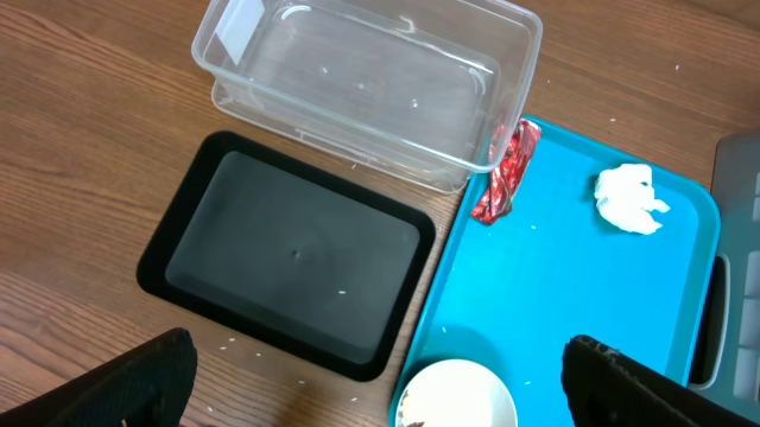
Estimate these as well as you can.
**How far off is the bowl @ (455, 395) from whoever took this picture? [cm] Roughly is fine.**
40cm

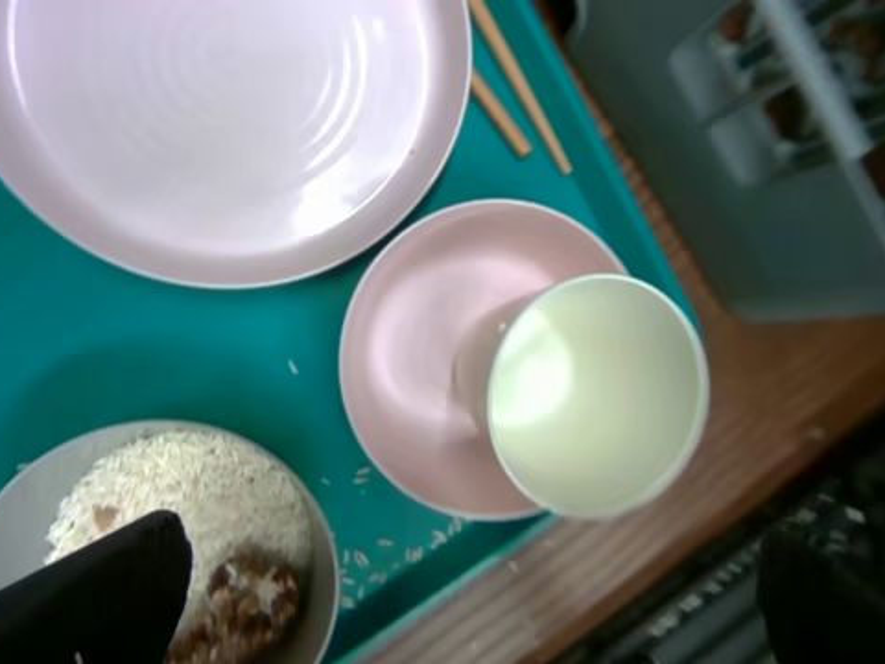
**How far off is the bowl @ (6, 546) from whoever took this picture? [cm] Roughly is fine.**
20cm

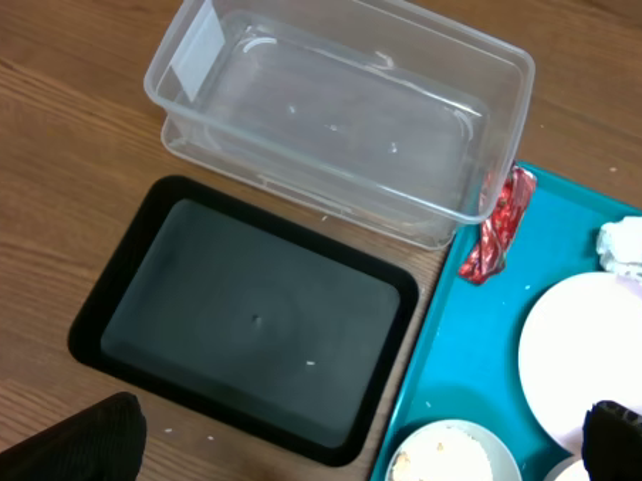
**How far off is the bowl @ (504, 470) from whoever took this picture? [cm] Roughly is fine.**
41cm

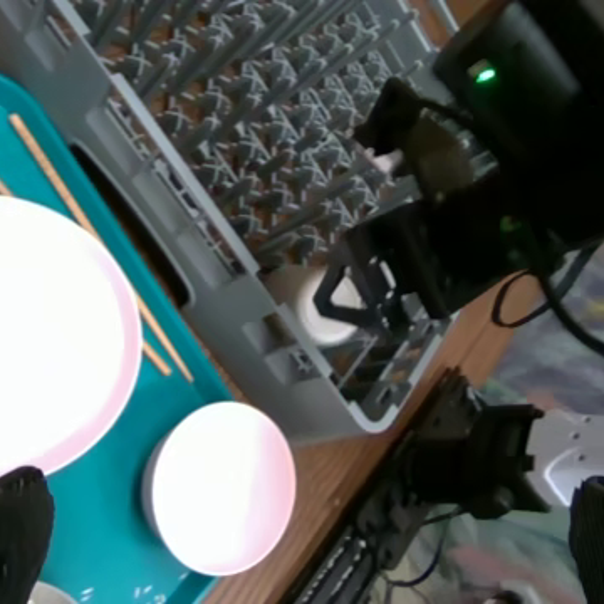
**How far off is the wooden chopstick @ (15, 118) from whoever took this picture? [cm] Roughly is fine.**
40cm

